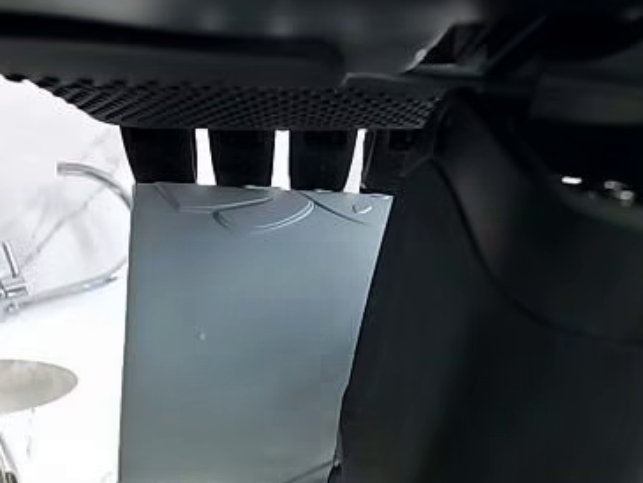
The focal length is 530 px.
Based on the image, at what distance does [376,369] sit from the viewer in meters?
0.078

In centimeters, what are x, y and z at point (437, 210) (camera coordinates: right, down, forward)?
(1.4, -0.4, 6.4)

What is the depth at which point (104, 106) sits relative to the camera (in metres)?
0.087

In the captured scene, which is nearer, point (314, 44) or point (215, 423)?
point (314, 44)

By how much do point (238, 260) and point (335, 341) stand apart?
0.027 m

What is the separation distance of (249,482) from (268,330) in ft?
0.103

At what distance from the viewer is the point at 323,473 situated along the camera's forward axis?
0.109 m

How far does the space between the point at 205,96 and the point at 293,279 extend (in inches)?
1.89

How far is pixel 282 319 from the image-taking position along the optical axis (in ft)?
0.372

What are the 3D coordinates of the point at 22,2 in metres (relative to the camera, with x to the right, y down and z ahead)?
(-0.029, -0.023, 0.049)

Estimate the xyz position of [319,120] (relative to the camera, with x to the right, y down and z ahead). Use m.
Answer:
(0.000, -0.020, 0.089)

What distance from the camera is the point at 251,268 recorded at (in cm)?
11.5

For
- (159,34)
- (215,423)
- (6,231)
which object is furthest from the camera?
(6,231)

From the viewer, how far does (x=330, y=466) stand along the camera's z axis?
107 millimetres

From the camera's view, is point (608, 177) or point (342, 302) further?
point (342, 302)

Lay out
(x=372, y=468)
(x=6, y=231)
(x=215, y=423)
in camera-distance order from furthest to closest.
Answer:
(x=6, y=231) → (x=215, y=423) → (x=372, y=468)

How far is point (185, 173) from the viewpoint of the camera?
12.2 cm

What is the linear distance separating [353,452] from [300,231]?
0.164ft

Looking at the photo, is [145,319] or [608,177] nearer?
[608,177]

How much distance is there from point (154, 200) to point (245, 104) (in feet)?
0.144

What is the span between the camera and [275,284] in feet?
0.377

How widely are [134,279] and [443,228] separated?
0.243ft

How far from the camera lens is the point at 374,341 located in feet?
0.259
